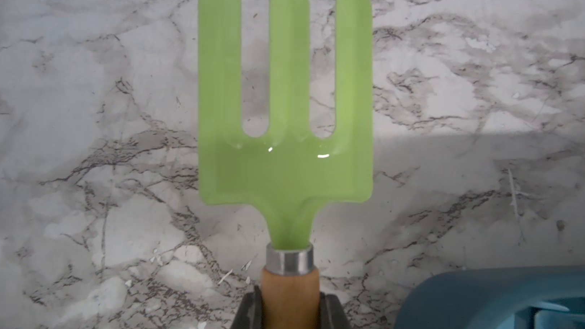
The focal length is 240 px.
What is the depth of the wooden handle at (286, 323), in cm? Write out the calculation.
Actual size ≈ 1.8 cm
Opposite edges: (263, 323), (318, 323)
Apparent size = 318 - 263 = 55 px
Distance = focal length × actual size / apparent size = 240 × 1.8 / 55 = 7.9 cm
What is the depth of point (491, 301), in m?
0.085
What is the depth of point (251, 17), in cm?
17.8
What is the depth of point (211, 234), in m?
0.156
